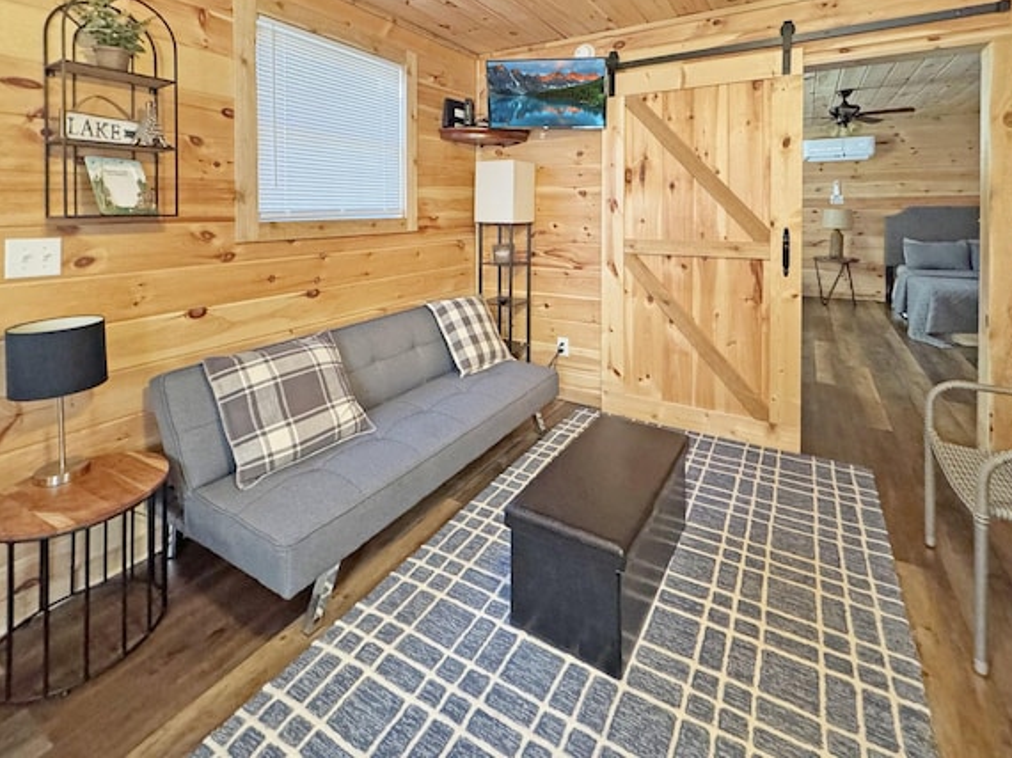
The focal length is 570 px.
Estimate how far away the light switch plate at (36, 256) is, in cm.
182.9
